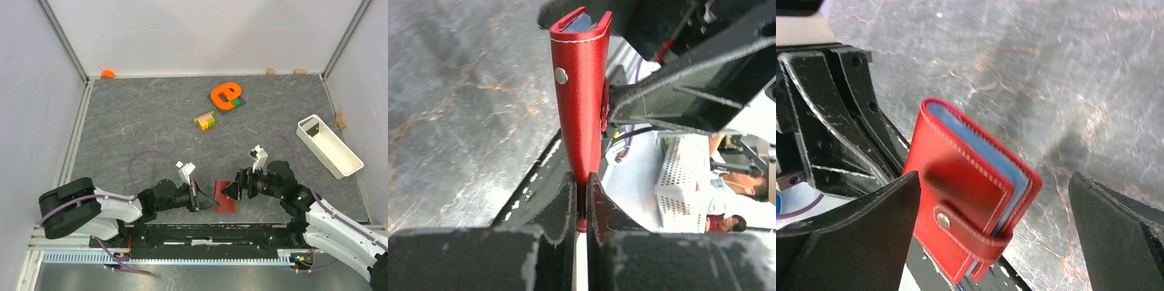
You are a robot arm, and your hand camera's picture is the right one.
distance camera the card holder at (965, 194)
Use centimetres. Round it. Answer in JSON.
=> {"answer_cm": 14}
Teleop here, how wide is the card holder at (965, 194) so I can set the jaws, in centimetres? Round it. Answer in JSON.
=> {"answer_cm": 8}
